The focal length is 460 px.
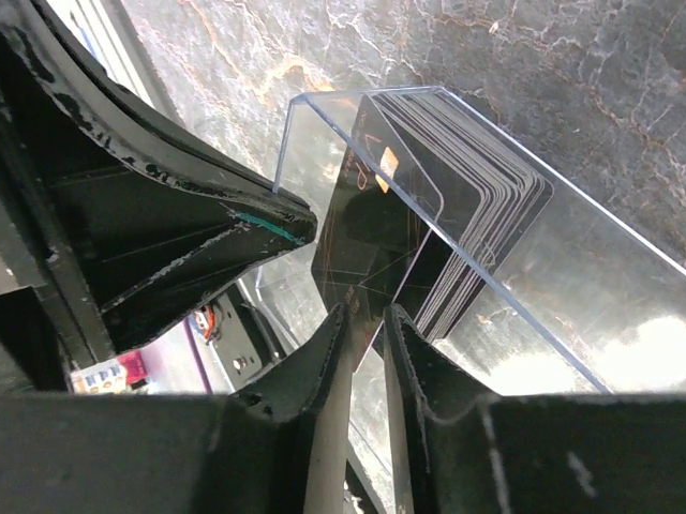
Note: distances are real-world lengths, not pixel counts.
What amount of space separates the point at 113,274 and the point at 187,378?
0.467 metres

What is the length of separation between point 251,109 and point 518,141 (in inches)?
6.89

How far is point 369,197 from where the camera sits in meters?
0.149

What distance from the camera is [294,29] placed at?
22.3 cm

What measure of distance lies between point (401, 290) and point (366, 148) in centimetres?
4.7

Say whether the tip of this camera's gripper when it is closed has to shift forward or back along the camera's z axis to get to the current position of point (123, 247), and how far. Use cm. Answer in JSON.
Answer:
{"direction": "back", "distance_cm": 2.0}

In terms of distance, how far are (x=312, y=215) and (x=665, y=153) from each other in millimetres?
110

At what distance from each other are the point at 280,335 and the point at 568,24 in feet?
0.896

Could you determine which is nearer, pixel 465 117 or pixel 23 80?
pixel 23 80

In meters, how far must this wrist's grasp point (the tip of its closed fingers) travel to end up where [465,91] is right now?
0.084

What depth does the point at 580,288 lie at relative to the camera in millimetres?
148

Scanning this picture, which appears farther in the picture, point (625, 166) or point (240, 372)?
point (240, 372)

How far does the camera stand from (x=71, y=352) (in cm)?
12.5

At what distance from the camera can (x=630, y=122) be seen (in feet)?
0.402

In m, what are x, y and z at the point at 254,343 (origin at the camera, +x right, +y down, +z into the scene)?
(-0.066, 0.066, 0.356)

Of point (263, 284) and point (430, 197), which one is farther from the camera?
point (263, 284)

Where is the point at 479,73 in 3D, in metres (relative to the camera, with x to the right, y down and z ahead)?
(0.046, -0.062, 0.154)

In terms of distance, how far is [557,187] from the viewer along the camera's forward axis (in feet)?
0.473

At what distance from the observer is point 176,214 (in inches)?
5.11

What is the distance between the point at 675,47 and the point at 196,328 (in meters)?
0.435

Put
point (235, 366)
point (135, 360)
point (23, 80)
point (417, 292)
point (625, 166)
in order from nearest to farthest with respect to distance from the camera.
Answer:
point (23, 80), point (625, 166), point (417, 292), point (235, 366), point (135, 360)

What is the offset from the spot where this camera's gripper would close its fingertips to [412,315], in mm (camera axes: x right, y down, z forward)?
(16, 3, 13)

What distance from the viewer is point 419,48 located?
6.69 inches

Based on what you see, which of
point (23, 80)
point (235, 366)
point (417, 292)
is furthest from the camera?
point (235, 366)

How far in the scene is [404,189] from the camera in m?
0.135

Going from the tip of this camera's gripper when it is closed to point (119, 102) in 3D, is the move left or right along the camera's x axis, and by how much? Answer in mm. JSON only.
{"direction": "left", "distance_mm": 61}

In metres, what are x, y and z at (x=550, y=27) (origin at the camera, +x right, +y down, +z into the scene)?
(0.061, -0.067, 0.131)
